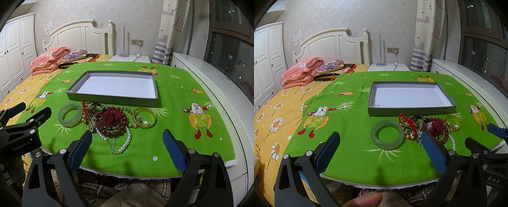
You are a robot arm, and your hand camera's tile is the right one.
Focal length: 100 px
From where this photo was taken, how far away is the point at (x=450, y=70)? 582 mm from the camera.
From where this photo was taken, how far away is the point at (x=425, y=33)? 837 mm from the camera.
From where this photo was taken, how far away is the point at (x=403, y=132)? 218 mm from the camera.
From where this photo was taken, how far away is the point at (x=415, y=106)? 309 mm from the camera.
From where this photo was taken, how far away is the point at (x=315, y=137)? 218 mm from the camera.
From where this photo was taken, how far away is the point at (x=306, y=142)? 203 mm from the camera.
